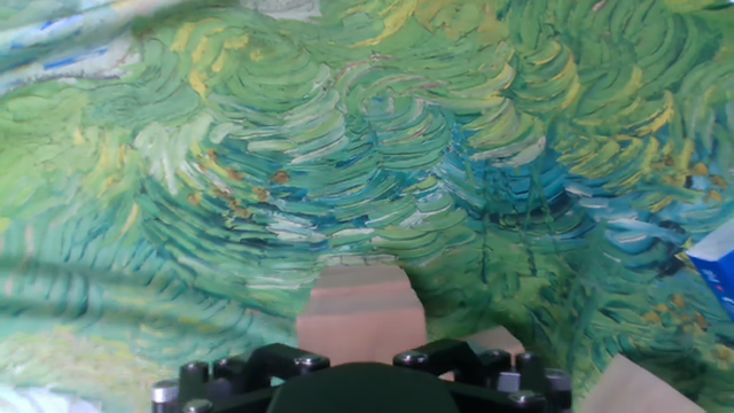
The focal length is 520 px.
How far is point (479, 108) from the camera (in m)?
0.41
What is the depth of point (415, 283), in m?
0.41
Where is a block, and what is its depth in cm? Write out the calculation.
Position in the image: (360, 322)
Endpoints: (299, 316), (423, 313)
Size in the image = √((423 − 299)² + (316 − 313)²) = 124 px
Physical size ≈ 5.8 cm
Distance from the camera = focal length × physical size ÷ size in the image = 520 × 5.8 ÷ 124 = 24.3 cm
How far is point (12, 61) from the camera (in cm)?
40.4
